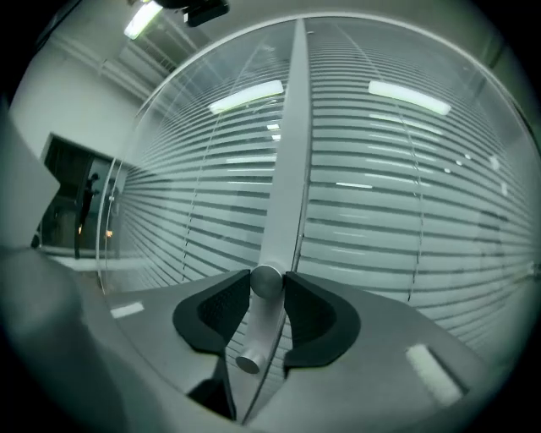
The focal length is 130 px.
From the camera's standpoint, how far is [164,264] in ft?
0.69

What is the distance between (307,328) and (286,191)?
0.399 feet

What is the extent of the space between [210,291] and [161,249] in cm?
25.5

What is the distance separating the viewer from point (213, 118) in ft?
0.76

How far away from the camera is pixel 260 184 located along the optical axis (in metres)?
0.16

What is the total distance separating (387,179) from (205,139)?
12.14 inches

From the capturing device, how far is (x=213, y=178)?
0.20m

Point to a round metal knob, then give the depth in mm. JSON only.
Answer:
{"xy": [263, 282], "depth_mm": 111}

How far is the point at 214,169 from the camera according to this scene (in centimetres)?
19.9

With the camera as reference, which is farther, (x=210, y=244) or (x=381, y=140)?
(x=210, y=244)

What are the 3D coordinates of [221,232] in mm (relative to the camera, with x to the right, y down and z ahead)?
(-72, 27, 174)

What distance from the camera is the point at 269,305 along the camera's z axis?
118 millimetres

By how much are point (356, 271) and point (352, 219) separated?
0.05 meters

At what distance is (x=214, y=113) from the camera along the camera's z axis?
0.765 ft

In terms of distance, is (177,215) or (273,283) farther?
(177,215)

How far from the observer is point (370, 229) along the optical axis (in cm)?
10.4

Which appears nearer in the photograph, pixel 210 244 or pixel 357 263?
pixel 357 263

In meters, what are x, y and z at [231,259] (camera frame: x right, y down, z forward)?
(-0.053, 0.060, 0.160)
